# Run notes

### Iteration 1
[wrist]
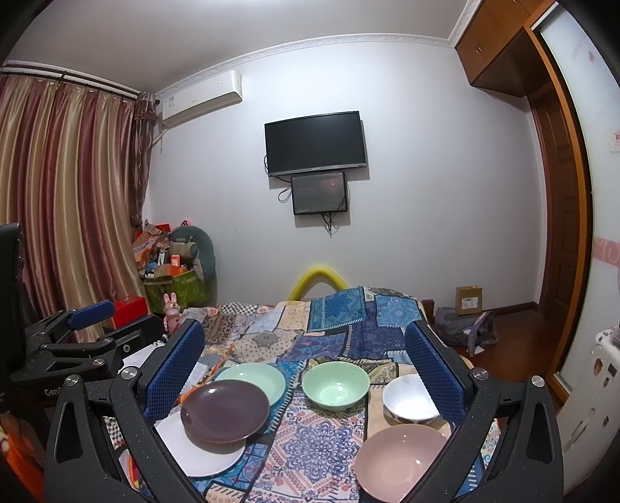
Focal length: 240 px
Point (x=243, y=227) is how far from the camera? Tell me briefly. Along the camera's viewing axis, point (x=243, y=227) is 6.3 ft out.
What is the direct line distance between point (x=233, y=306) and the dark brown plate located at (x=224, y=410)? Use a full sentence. The distance separating point (x=233, y=306) and the dark brown plate located at (x=224, y=410) is roughly 3.0 ft.
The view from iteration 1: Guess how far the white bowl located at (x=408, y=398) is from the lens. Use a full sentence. The distance between the lens and the white bowl located at (x=408, y=398) is 1.4 ft.

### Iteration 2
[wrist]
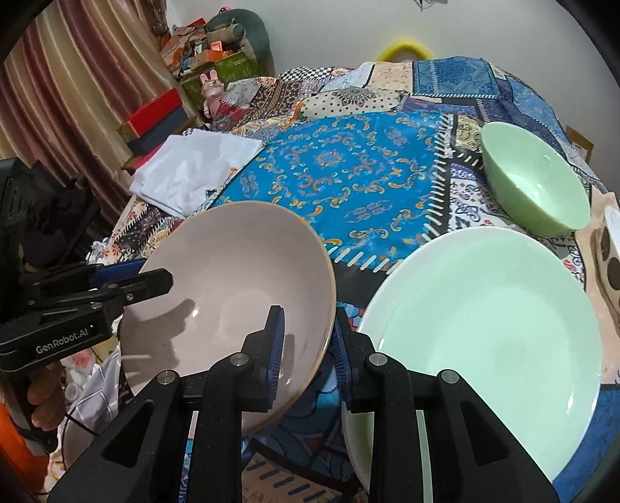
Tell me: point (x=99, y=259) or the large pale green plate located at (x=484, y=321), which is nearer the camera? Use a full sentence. Between the large pale green plate located at (x=484, y=321) and point (x=99, y=259), the nearer to the camera turns out to be the large pale green plate located at (x=484, y=321).
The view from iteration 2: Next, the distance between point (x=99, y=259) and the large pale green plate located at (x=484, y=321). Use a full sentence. The large pale green plate located at (x=484, y=321) lies at a distance from point (x=99, y=259) of about 2.8 ft.

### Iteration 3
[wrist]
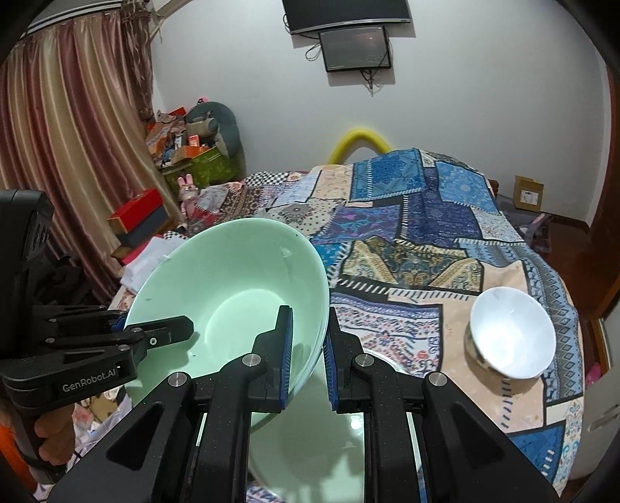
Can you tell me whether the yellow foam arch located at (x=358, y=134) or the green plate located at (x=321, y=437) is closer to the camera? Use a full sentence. Of the yellow foam arch located at (x=358, y=134) and the green plate located at (x=321, y=437), the lower depth value goes to the green plate.
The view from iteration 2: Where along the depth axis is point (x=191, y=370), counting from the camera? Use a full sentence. Relative to the camera, point (x=191, y=370) sits at a depth of 0.4 ft.
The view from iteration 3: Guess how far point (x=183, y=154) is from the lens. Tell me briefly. The distance from the camera to point (x=183, y=154) is 4.4 ft.
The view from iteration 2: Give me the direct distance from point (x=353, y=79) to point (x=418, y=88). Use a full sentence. Measured point to point, point (x=353, y=79) and point (x=418, y=88) are 0.6 ft apart.
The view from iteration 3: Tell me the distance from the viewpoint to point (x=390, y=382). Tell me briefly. The picture puts point (x=390, y=382) at a depth of 0.2 ft.
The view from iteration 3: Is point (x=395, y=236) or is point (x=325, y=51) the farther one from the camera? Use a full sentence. Looking at point (x=395, y=236) and point (x=325, y=51), the one further back is point (x=325, y=51).
